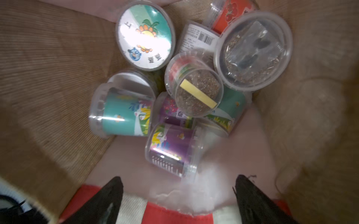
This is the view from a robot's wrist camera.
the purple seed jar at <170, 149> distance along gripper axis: 5.6 centimetres.
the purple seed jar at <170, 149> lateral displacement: Left 1.1 centimetres.
